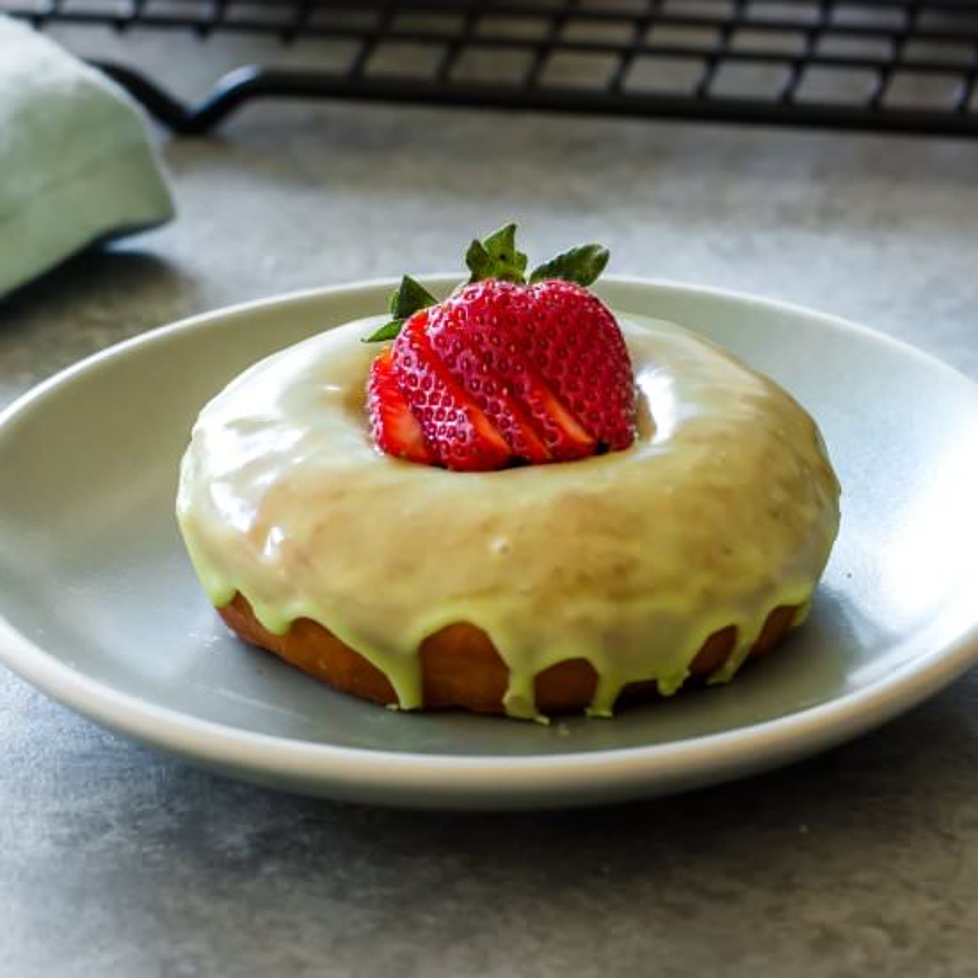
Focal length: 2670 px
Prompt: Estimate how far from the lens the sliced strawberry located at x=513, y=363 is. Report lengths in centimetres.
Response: Looks like 38.0 cm.

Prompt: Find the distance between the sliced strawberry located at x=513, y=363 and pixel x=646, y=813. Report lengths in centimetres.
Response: The distance is about 6.8 cm.

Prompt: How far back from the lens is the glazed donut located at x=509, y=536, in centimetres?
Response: Around 35.7 cm.

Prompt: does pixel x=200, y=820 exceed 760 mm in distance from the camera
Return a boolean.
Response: false

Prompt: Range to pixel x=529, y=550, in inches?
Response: Depth: 14.0 in.

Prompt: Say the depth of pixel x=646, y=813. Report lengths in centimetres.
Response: It's roughly 35.5 cm from the lens.

